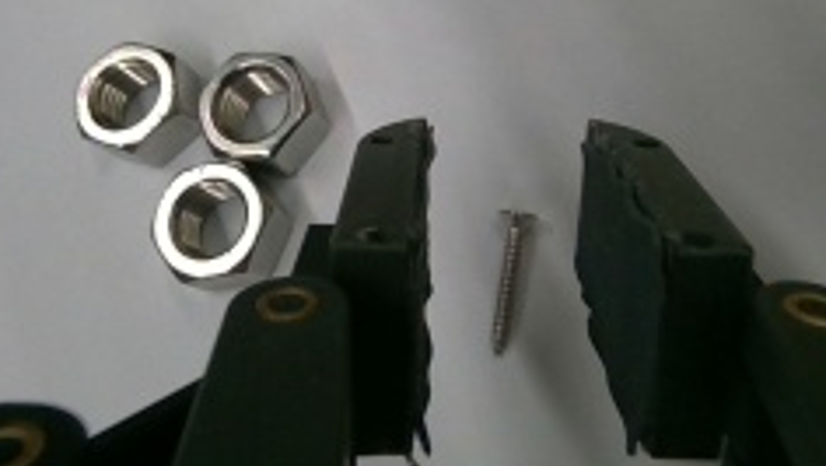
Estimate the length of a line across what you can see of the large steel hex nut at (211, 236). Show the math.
Physical span ≈ 2.0 cm
Edges: (173, 272), (261, 191)
Span in pixels = sqrt((261 - 173)^2 + (272 - 191)^2) = 120 px
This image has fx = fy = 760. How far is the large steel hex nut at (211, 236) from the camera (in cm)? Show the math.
Depth = focal length * physical span / span in pixels = 760 * 2.0 / 120 = 12.7 cm
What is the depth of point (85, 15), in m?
0.168
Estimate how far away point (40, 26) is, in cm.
16.9
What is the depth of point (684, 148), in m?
0.136
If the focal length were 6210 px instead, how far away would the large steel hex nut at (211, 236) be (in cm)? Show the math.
Depth = focal length * physical span / span in pixels = 6210 * 2.0 / 120 = 103.5 cm
